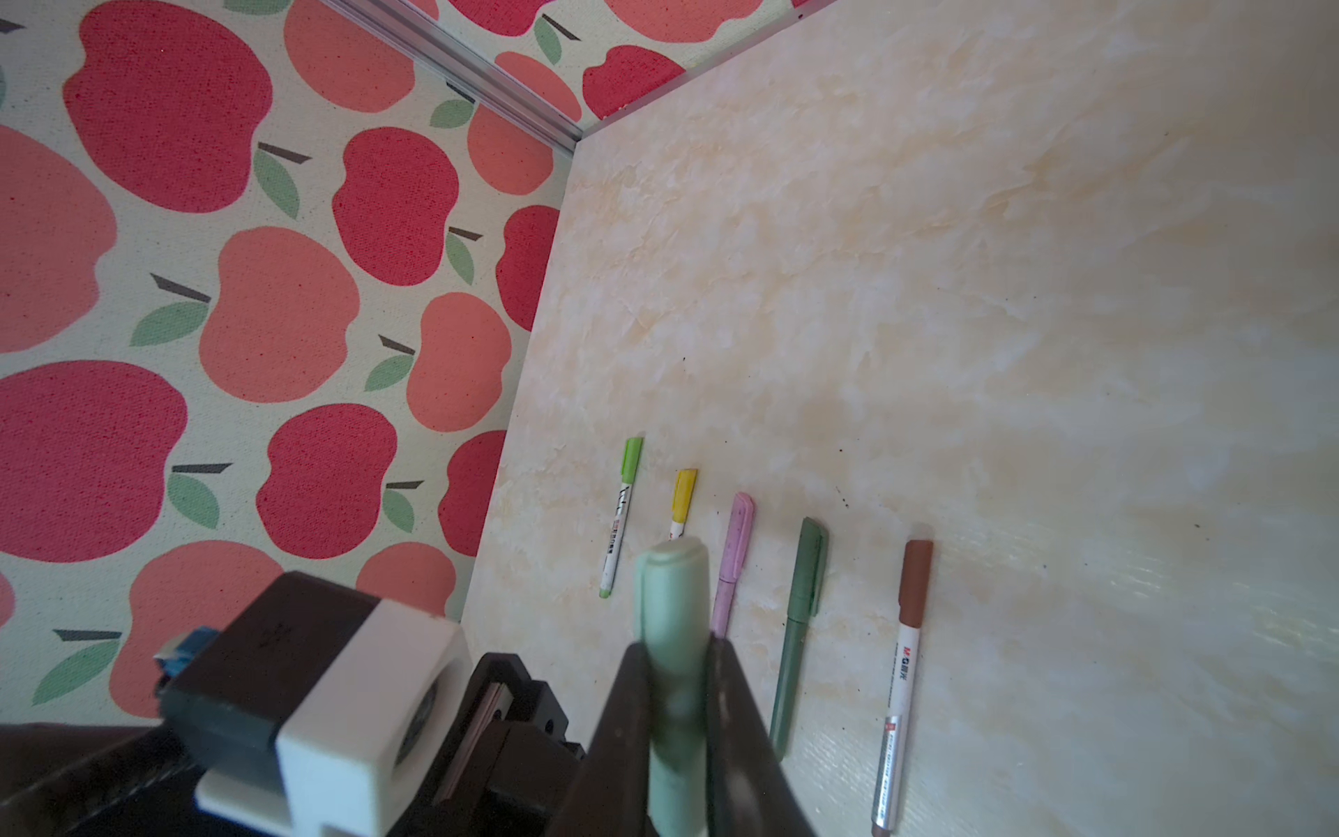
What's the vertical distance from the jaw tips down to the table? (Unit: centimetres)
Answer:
20.8 cm
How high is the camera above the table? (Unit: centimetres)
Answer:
28.0 cm
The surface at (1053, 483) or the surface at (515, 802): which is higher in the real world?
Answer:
the surface at (515, 802)
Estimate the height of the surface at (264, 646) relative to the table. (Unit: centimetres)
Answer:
26.7 cm
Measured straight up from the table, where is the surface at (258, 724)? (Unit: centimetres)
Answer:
26.6 cm
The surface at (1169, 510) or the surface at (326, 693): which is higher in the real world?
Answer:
the surface at (326, 693)
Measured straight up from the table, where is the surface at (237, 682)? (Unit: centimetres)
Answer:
27.0 cm
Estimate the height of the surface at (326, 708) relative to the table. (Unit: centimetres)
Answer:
25.7 cm
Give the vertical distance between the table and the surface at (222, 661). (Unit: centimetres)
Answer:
27.3 cm
